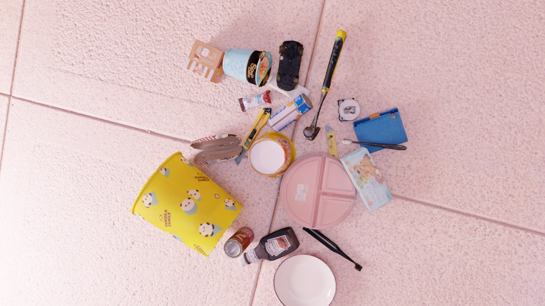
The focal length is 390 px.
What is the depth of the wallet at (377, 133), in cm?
111.7
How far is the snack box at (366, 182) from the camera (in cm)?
111.0
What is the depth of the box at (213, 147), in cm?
119.9
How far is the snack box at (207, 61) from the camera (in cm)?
117.9
